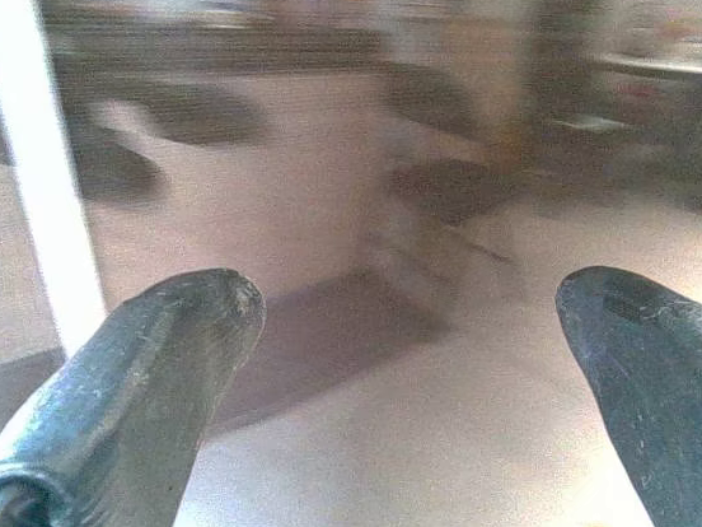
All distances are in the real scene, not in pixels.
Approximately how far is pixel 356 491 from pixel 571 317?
849mm

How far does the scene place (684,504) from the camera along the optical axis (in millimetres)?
66

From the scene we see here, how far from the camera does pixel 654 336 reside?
71 mm

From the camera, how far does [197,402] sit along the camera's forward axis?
0.077m

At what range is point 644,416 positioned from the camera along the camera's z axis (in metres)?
0.073

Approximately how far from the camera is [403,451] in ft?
2.948

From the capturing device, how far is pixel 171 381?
0.227 feet

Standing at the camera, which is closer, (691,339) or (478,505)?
(691,339)

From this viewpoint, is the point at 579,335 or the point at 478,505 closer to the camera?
the point at 579,335

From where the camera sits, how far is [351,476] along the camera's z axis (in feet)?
2.807

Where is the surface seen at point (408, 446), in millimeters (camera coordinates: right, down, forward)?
(102, 322, 904)

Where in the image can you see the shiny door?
(382,243)

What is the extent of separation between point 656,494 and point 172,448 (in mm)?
67

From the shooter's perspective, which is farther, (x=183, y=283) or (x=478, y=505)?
(x=478, y=505)

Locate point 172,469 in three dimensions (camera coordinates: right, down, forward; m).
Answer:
(-0.024, 0.028, 0.071)

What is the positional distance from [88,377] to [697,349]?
0.250 feet

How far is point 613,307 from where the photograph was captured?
0.081 m

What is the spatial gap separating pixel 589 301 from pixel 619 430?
0.021 meters
